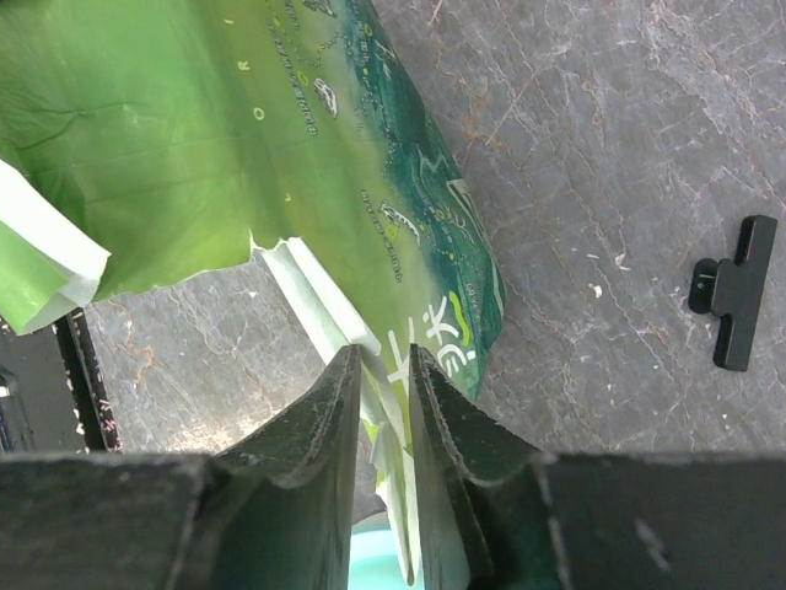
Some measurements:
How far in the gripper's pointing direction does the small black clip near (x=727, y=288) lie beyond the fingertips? 5.1 in
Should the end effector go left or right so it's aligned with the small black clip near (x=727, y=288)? right
